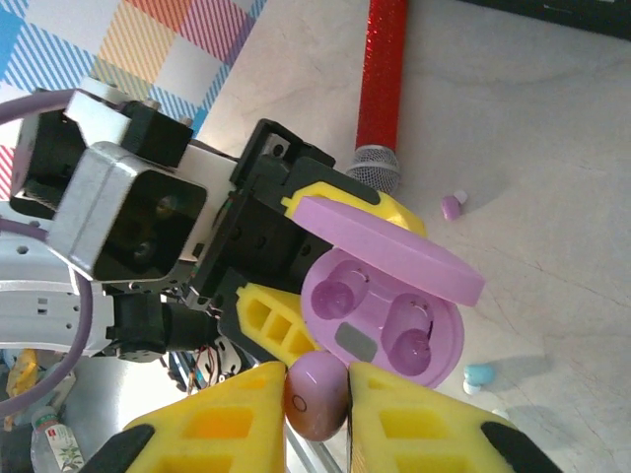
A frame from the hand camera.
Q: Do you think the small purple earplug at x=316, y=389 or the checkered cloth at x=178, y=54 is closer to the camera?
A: The small purple earplug
